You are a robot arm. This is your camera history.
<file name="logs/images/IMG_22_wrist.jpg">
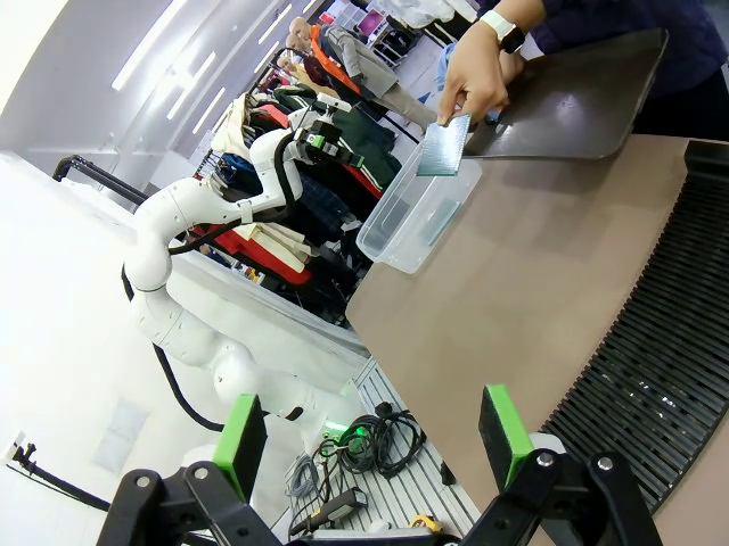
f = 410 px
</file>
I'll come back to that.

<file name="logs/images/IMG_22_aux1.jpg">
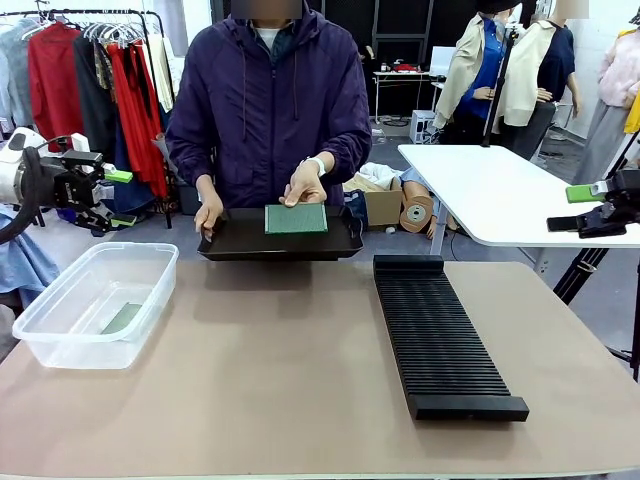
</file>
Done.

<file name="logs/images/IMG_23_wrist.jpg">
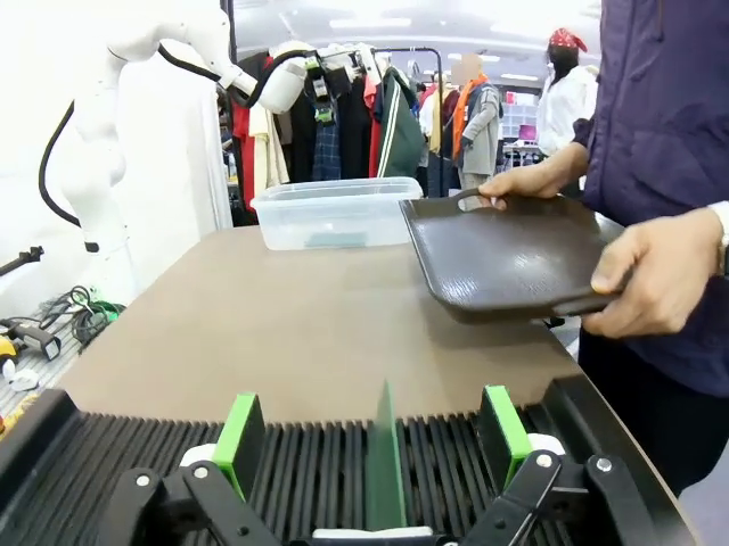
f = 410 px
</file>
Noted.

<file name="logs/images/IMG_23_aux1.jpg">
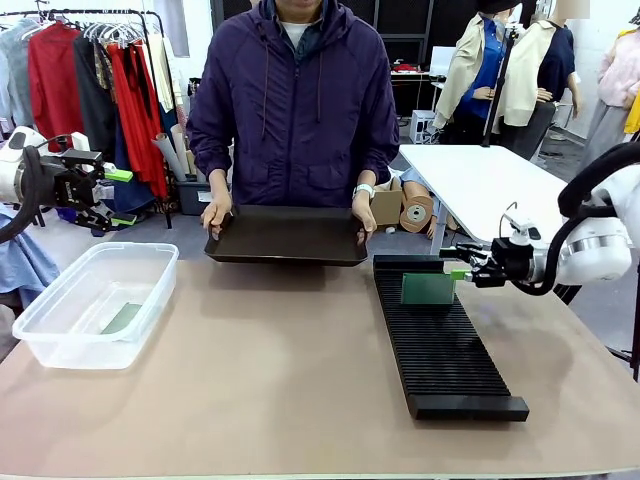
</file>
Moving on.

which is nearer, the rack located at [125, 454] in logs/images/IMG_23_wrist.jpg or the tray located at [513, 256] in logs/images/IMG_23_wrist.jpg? The rack
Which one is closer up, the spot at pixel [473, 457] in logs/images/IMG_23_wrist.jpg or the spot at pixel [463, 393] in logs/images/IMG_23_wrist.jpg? The spot at pixel [473, 457] in logs/images/IMG_23_wrist.jpg
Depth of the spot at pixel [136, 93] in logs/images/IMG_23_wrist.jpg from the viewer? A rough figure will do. 1.6 metres
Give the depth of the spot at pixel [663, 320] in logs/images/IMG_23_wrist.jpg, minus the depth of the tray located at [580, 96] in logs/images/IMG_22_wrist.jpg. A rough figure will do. -0.3 metres
